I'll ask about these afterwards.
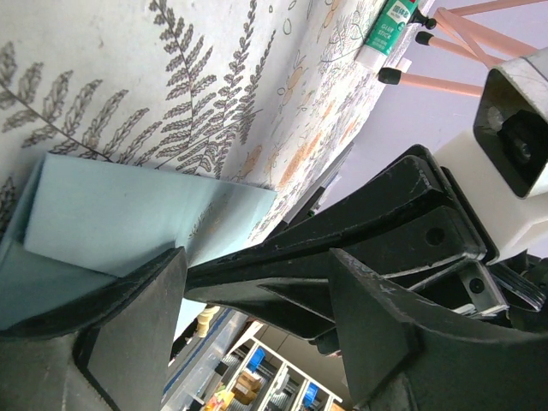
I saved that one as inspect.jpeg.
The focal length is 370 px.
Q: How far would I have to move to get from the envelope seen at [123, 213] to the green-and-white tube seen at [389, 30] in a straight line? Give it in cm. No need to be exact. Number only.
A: 24
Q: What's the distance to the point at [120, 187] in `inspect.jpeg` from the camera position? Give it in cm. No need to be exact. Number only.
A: 9
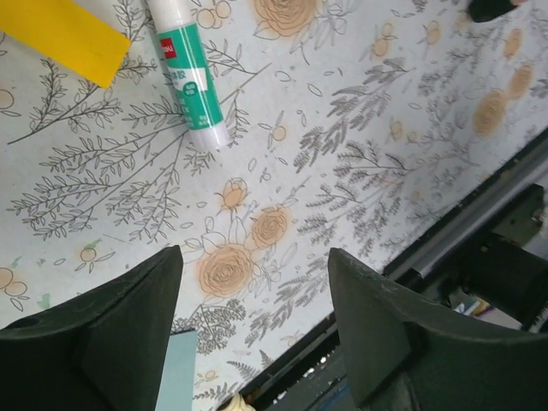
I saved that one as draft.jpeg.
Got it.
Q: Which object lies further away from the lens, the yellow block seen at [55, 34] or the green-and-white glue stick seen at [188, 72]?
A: green-and-white glue stick
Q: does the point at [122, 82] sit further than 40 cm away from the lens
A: No.
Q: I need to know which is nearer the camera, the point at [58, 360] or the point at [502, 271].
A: point at [58, 360]
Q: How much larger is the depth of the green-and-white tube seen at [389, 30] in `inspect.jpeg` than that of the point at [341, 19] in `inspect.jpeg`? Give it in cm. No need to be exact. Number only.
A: 8
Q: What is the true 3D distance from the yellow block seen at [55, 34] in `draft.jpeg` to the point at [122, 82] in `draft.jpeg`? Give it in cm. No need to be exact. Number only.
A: 3
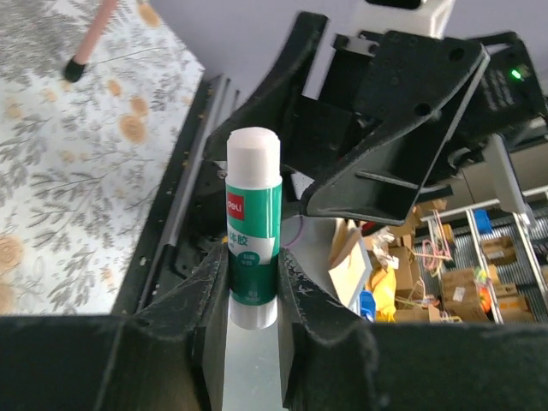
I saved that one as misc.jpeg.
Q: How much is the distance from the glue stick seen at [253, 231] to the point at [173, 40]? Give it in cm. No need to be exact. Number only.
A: 57
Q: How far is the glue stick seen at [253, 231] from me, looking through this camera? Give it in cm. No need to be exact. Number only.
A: 12
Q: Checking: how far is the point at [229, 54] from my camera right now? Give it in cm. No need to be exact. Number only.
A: 67
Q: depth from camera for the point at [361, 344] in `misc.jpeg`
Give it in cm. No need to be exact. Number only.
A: 4
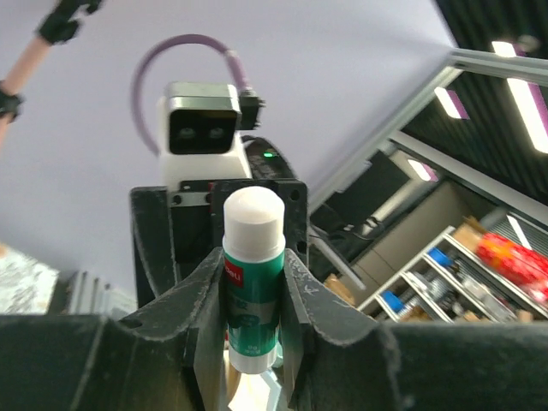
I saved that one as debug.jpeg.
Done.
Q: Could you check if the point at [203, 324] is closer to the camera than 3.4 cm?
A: No.
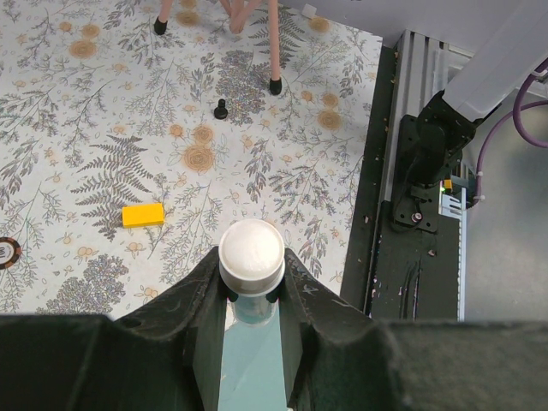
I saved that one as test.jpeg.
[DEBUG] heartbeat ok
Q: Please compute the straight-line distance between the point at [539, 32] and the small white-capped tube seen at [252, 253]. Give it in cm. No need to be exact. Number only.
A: 39
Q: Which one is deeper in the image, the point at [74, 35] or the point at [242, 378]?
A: point at [74, 35]
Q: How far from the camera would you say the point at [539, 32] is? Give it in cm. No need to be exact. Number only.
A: 35
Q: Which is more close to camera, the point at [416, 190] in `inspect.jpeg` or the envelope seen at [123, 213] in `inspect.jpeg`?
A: envelope seen at [123, 213] in `inspect.jpeg`
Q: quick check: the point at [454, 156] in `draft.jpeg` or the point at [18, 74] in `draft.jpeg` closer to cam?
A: point at [18, 74] in `draft.jpeg`
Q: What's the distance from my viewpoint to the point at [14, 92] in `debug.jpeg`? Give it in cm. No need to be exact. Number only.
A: 46
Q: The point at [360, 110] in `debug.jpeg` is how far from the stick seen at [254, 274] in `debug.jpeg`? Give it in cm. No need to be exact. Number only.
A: 79
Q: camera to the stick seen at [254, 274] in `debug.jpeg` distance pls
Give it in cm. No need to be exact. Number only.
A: 11
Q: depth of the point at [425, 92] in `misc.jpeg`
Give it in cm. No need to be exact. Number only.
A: 19
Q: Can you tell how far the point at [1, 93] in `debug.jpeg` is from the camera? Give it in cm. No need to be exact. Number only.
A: 44
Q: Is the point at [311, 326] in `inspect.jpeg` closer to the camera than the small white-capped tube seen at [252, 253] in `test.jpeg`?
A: No.
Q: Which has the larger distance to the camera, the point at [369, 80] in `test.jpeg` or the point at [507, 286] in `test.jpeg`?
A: point at [369, 80] in `test.jpeg`
